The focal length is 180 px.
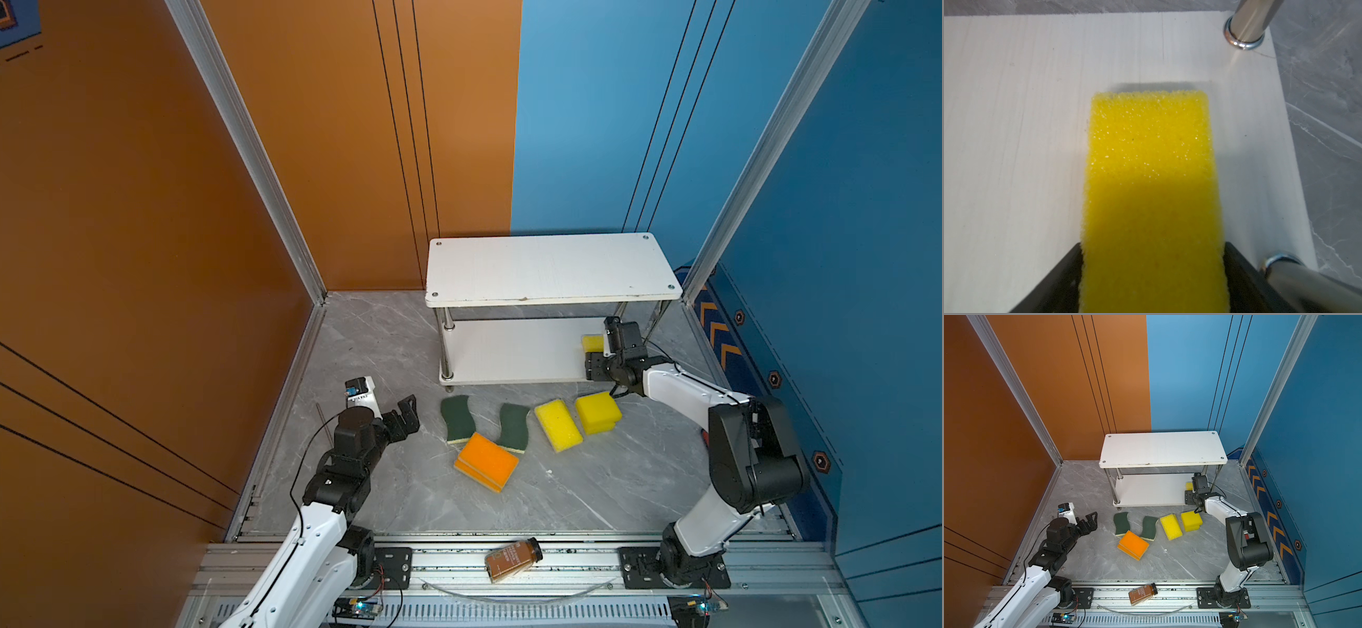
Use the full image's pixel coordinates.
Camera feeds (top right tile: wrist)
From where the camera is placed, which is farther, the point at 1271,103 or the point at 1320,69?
the point at 1320,69

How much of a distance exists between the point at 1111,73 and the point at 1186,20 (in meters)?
0.071

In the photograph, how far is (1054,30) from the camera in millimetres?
134

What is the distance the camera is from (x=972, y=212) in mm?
108

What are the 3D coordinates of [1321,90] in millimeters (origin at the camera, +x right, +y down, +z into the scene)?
(188, -70, 192)

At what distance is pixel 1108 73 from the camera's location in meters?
0.126

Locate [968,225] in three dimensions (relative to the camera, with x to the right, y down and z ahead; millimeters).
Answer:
(-109, 38, 107)

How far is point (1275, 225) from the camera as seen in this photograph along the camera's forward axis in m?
0.103

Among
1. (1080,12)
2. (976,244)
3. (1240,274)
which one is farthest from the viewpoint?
(1080,12)

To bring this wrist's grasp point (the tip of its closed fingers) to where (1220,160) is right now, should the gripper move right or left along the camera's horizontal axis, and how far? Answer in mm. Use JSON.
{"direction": "right", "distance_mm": 42}

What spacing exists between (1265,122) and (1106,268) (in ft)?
0.404

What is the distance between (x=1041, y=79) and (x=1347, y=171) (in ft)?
0.942

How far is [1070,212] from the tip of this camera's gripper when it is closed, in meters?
0.054

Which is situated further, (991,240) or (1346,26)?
(1346,26)

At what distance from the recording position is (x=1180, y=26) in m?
0.132

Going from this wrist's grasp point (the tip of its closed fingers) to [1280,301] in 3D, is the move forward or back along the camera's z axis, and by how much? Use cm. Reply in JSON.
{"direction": "back", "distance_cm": 3.7}

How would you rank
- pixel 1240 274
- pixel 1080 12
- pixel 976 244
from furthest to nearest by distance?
pixel 1080 12 > pixel 976 244 > pixel 1240 274

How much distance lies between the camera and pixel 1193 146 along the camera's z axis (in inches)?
3.61

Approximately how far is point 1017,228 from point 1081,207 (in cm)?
3.9

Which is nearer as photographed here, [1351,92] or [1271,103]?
[1271,103]

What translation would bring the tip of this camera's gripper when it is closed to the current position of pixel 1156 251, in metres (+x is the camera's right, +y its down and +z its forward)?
(0.001, -0.007, -0.014)

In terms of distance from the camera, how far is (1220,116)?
11.8cm

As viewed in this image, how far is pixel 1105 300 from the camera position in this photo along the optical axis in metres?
0.079

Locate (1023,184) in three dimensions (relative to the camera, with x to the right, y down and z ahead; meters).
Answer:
(-0.080, 0.016, 0.111)

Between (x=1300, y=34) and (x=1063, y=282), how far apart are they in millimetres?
316

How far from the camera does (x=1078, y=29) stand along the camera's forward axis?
0.438 ft

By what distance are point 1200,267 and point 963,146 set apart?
6.24 inches
